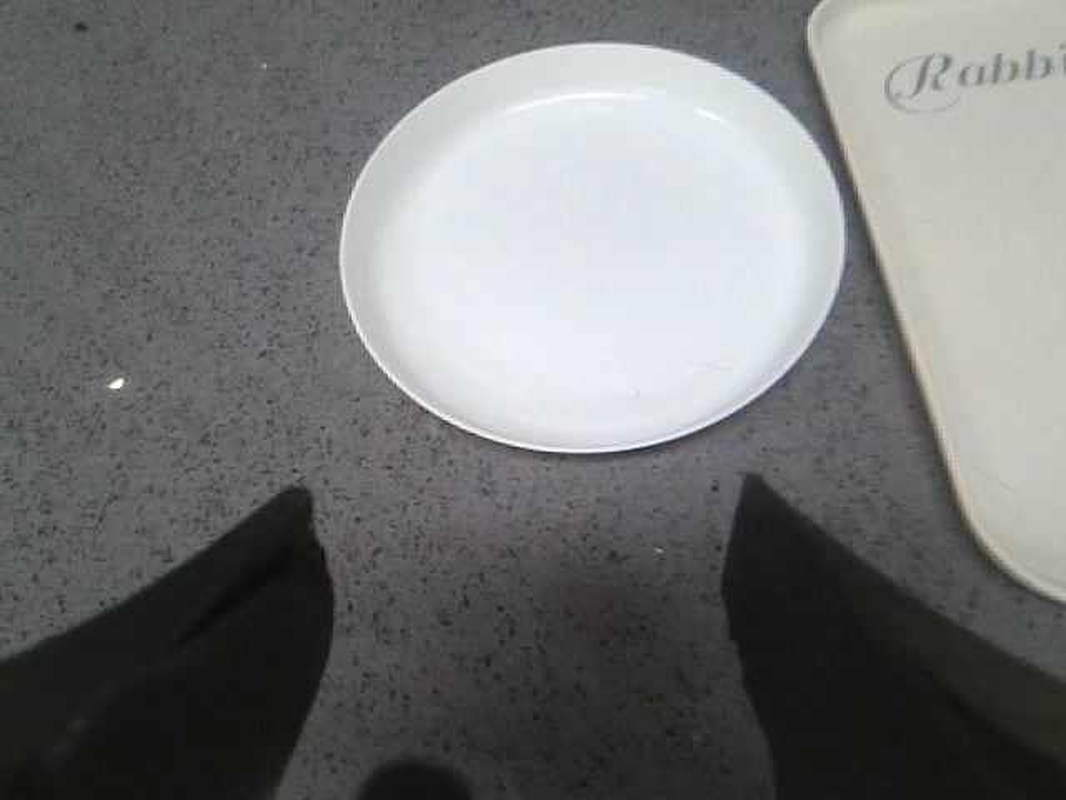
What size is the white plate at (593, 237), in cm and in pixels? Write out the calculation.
Real size ≈ 18.2 cm
Edges: (343, 270), (842, 225)
Size in the image = √((842 - 343)² + (270 - 225)²) = 501 px
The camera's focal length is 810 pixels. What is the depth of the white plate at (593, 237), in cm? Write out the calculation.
Distance = focal length · real size / size in the image = 810 · 18.2 / 501 = 29.4 cm
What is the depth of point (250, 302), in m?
0.327
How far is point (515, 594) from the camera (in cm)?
25.9
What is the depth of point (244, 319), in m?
0.323
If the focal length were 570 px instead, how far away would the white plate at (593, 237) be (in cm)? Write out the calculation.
Distance = focal length · real size / size in the image = 570 · 18.2 / 501 = 20.7 cm
